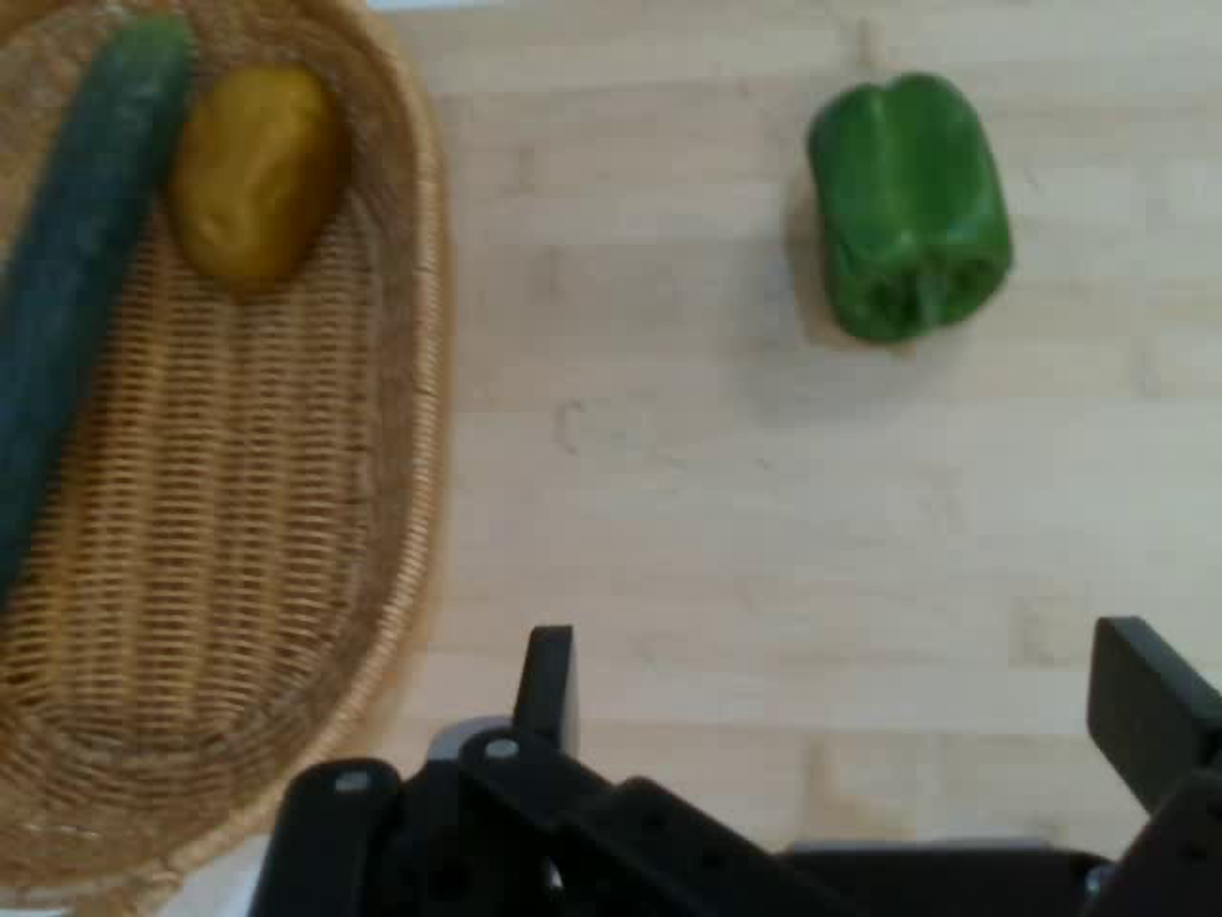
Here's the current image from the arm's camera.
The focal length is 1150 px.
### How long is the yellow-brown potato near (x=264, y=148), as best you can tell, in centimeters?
8.9

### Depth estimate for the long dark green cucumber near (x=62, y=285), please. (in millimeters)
415

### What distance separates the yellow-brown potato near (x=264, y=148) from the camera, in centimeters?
44.8

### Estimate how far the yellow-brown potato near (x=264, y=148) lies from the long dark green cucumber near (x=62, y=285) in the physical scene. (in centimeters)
9.1

